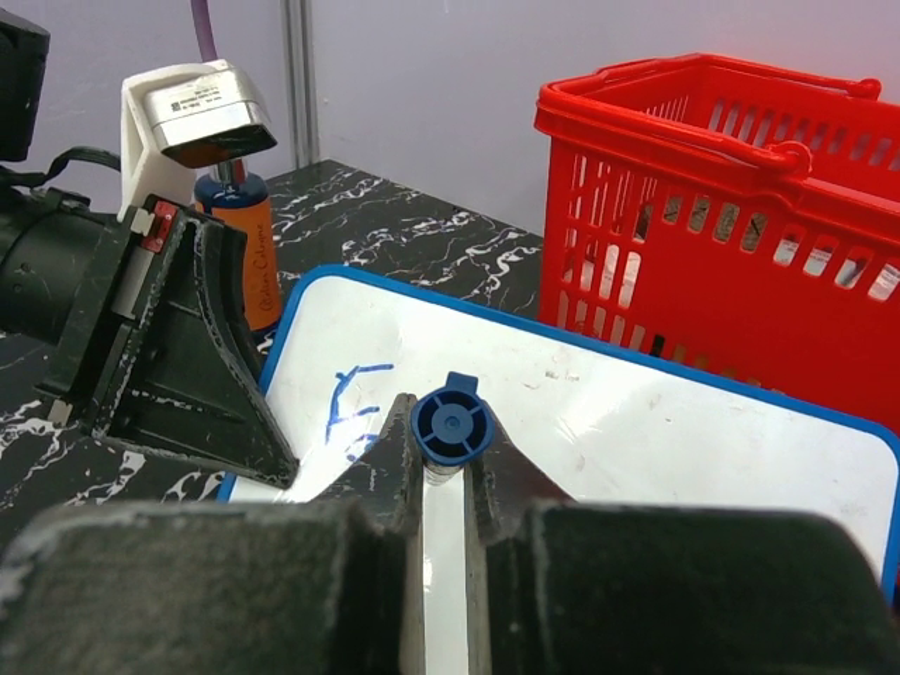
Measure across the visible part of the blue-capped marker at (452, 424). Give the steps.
Real size ≈ 1.4 cm
Edge pixels: (416, 438), (489, 411)
Size in pixels = √((489 − 416)² + (438 − 411)²) = 78 px
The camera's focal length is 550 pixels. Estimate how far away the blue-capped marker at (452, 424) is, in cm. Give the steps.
Distance from the camera = focal length × real size / size in pixels = 550 × 1.4 / 78 = 9.9 cm
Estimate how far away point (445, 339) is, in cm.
26.8
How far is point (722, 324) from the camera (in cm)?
33.7
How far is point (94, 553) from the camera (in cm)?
3.6
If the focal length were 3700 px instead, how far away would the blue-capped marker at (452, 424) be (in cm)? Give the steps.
Distance from the camera = focal length × real size / size in pixels = 3700 × 1.4 / 78 = 66.4 cm
